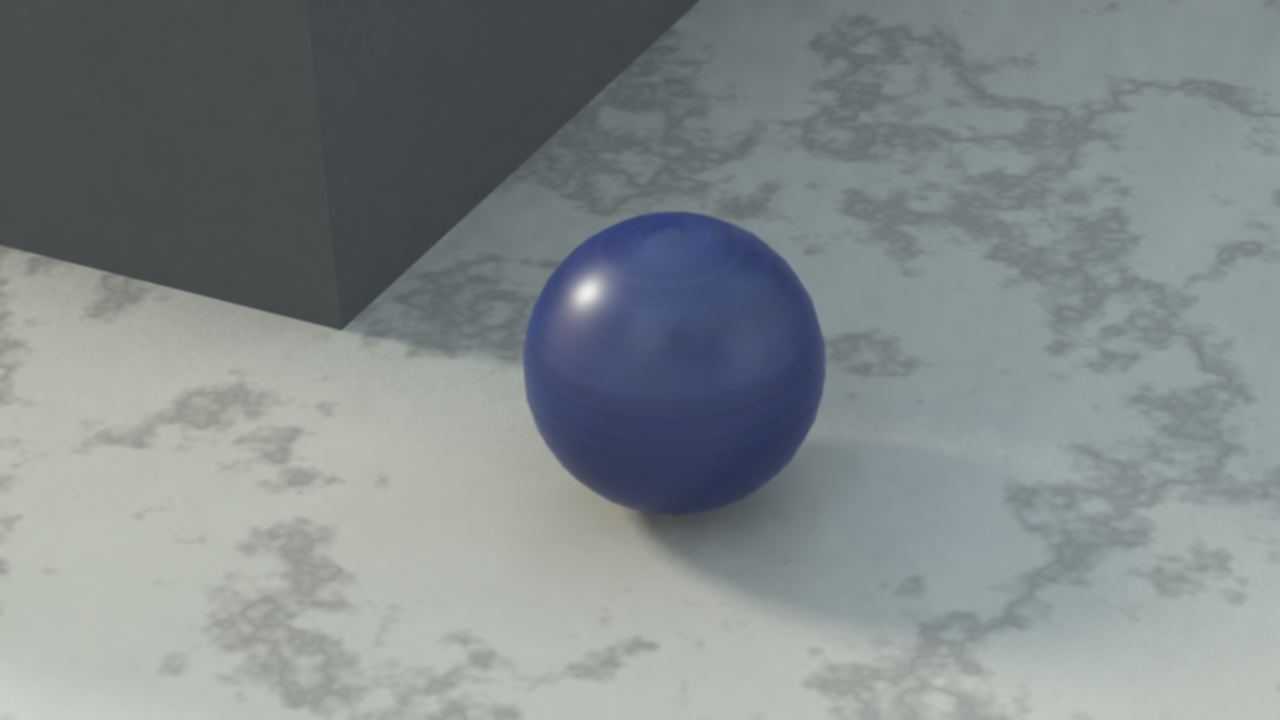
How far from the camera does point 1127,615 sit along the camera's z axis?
43.0cm

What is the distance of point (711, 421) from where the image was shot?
0.43 meters

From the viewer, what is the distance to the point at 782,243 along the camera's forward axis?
0.52 metres

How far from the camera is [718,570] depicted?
0.44m

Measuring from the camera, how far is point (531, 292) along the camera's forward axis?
50.7cm

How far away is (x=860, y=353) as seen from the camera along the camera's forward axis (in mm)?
488

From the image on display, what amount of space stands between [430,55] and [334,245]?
1.44 inches

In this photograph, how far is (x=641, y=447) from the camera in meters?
0.43

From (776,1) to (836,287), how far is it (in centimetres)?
10.4

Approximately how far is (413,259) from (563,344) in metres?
0.09

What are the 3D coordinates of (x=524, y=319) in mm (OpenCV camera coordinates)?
(-18, -6, 501)

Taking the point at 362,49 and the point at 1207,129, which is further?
the point at 1207,129

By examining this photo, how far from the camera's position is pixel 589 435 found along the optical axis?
0.43m

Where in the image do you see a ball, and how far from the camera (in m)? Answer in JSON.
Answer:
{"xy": [674, 363], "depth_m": 0.427}

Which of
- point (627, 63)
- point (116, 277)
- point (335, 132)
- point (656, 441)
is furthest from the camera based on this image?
point (627, 63)

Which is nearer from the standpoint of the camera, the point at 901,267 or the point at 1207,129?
the point at 901,267

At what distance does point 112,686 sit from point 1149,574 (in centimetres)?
14.2

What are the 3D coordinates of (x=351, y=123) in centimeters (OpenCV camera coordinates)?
(-4.4, -3.6, 48.9)
